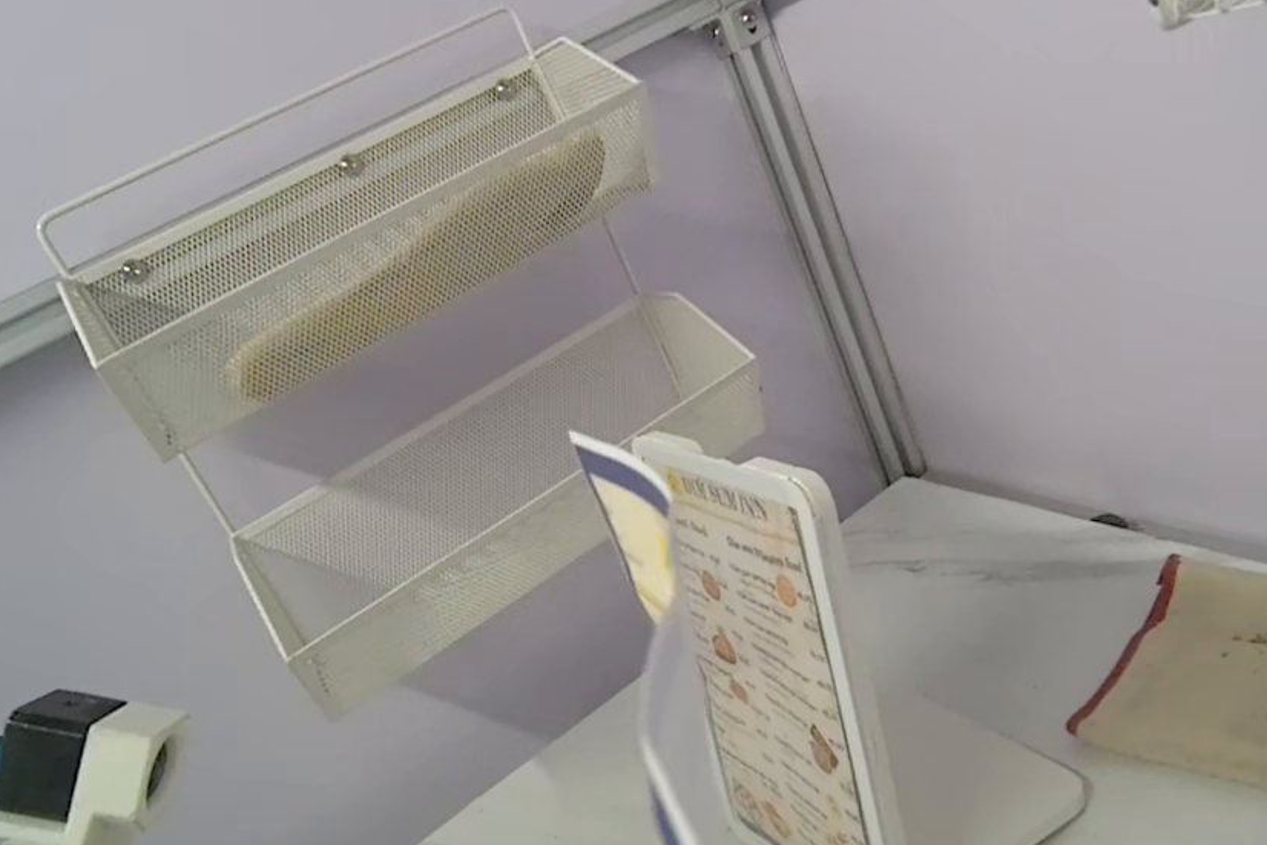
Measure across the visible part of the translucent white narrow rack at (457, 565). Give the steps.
True span ≈ 34.4 cm
Opposite edges: (254, 595), (741, 345)
Span in pixels = √((741 − 254)² + (595 − 345)²) = 547 px
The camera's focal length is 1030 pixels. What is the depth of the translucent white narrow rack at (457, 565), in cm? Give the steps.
Distance = focal length × true span / span in pixels = 1030 × 34.4 / 547 = 64.8 cm
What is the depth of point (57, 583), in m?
0.634
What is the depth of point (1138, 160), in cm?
56.1
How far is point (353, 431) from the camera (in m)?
0.692
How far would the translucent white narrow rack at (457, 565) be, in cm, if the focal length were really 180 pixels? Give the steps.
Distance = focal length × true span / span in pixels = 180 × 34.4 / 547 = 11.3 cm
